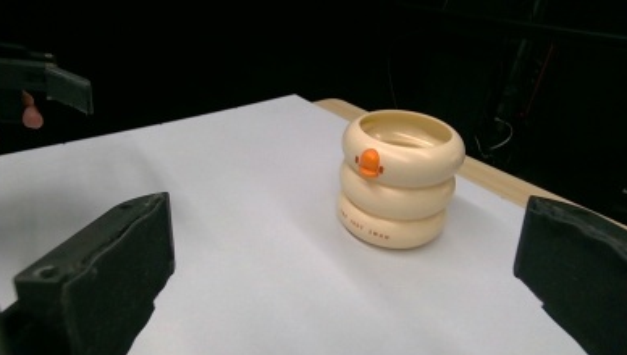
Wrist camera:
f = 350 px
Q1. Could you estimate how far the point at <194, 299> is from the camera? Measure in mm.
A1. 262 mm.

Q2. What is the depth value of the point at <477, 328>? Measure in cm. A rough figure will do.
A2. 25 cm.

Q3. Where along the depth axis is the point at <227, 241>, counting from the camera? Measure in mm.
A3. 316 mm.

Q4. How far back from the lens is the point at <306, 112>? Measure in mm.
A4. 583 mm.

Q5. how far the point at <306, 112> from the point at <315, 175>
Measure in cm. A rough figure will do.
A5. 20 cm.

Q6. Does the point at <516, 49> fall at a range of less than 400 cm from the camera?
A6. Yes.

